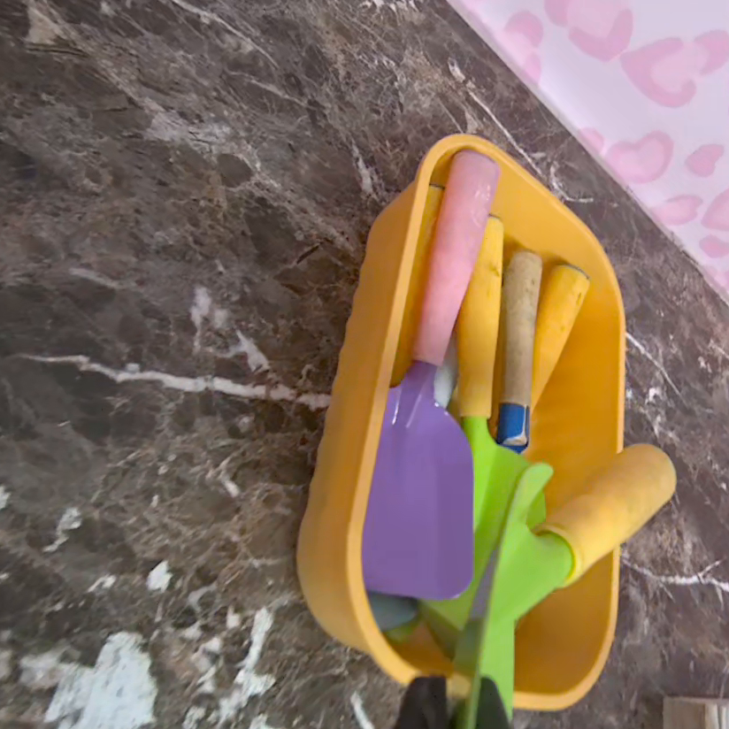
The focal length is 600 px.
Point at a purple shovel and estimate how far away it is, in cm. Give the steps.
Pixel: (415, 552)
Endpoints: (415, 597), (442, 195)
Span in pixels = sqrt((442 - 415)^2 + (597 - 195)^2) = 403 px
Physical span: about 17.8 cm
Depth = focal length * physical span / span in pixels = 600 * 17.8 / 403 = 26.5 cm
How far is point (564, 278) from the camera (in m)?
0.35
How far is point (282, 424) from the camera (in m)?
0.27
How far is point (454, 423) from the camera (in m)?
0.30
